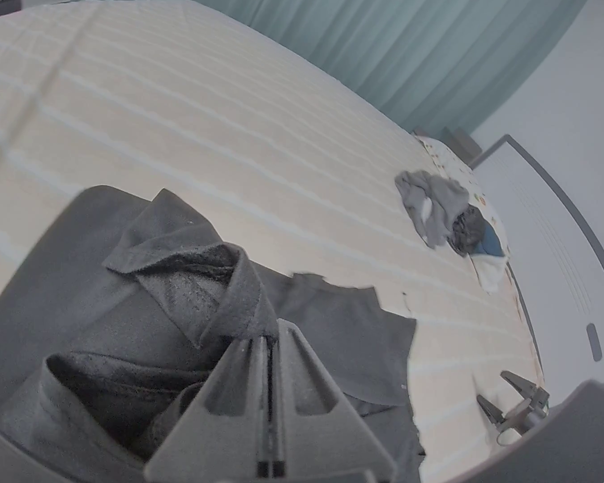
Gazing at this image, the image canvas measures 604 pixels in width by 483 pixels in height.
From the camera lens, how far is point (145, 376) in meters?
0.11

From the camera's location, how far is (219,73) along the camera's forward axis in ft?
1.27

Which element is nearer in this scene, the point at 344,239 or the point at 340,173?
the point at 344,239

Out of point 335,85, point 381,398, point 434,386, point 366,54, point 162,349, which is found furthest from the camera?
point 366,54

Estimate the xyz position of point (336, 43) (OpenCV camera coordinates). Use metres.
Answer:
(0.240, -1.137, 1.062)

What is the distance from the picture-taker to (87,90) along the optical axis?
18.5 cm

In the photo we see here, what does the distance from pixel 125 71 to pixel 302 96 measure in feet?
1.48

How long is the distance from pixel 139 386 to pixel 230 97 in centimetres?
43.6

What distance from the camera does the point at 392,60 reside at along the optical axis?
1112mm

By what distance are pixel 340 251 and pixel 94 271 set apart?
0.27m

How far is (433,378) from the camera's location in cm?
30.4

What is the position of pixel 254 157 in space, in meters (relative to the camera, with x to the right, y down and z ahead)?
(-0.066, -0.119, 0.311)

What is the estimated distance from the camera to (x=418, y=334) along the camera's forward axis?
0.33 meters

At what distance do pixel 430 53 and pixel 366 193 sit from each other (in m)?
1.36

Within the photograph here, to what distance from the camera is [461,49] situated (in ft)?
3.24

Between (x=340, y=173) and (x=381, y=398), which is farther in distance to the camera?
(x=340, y=173)

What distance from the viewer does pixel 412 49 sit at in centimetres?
104.0

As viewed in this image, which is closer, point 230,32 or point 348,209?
point 348,209

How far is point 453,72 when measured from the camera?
111.7cm

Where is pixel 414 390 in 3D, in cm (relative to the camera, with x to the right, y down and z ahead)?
(15.1, 19.9, 27.3)

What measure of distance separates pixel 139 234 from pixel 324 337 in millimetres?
183

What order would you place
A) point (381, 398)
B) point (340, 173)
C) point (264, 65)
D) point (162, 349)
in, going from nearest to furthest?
point (162, 349), point (381, 398), point (340, 173), point (264, 65)

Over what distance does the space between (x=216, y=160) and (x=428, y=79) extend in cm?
159.7
